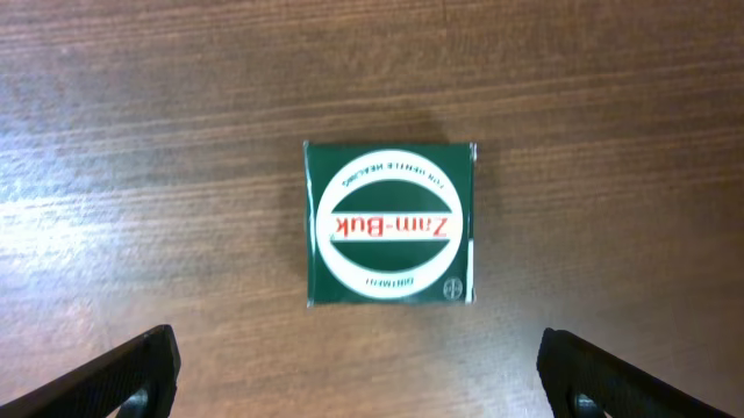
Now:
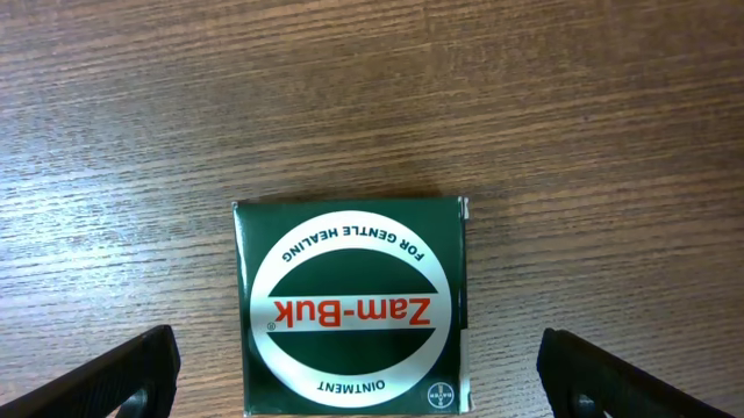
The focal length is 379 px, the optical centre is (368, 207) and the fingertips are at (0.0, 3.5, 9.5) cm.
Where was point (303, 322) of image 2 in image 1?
[356, 233]
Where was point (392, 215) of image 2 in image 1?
[423, 154]
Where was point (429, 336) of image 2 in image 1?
[446, 244]
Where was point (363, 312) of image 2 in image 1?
[399, 226]
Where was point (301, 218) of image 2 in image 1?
[356, 154]
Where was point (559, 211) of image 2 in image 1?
[536, 163]
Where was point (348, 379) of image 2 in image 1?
[387, 276]
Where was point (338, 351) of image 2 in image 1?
[381, 254]
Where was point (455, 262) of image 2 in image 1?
[466, 192]
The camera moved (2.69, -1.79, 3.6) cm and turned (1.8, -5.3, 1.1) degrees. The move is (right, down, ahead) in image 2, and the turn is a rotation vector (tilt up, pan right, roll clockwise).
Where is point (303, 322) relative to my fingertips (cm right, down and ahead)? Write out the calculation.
In image 1: (356, 233)
Lens distortion: small
Without the rotation = (356, 233) rotated by (-1.8, 5.3, -1.1) degrees = (392, 245)
Shift in x = 392 - 303 = 89 px
Pixels from centre = 392 - 368 = 24 px
Depth = (focal length × move right - pixels from centre × move ahead) / shift = (379 × 2.69 - 24 × 3.6) / 89 = (1019.51 - 86.4) / 89 = 933.11 / 89 = 10.5 cm
Right of the camera = (x - centre x) × depth / focal length = (303 - 368) × 10.5 / 379 = -1.8 cm
Down from the camera = (y - centre y) × depth / focal length = (322 - 207) × 10.5 / 379 = 3.2 cm
Offset = (right, down, depth) - fingertips = (-1.8, 3.2, 10.5) - (0.0, 3.5, 9.5) = (-1.8, -0.3, 1.0) cm
Would closing now pinch that exact spot? maybe
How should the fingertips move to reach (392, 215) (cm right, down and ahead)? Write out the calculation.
In image 1: (423, 154)
Lens distortion: small
Without the rotation = (423, 154) rotated by (-1.8, 5.3, -1.1) degrees = (458, 164)
Shift in x = 458 - 392 = 66 px
Pixels from centre = 458 - 368 = 90 px
Depth = (focal length × move right - pixels from centre × move ahead) / shift = (379 × 2.69 - 90 × 3.6) / 66 = (1019.51 - 324) / 66 = 695.51 / 66 = 10.5 cm
Right of the camera = (x - centre x) × depth / focal length = (392 - 368) × 10.5 / 379 = 0.7 cm
Down from the camera = (y - centre y) × depth / focal length = (215 - 207) × 10.5 / 379 = 0.2 cm
Offset = (right, down, depth) - fingertips = (0.7, 0.2, 10.5) - (0.0, 3.5, 9.5) = (0.7, -3.3, 1.0) cm
Would closing now pinch that exact spot? no
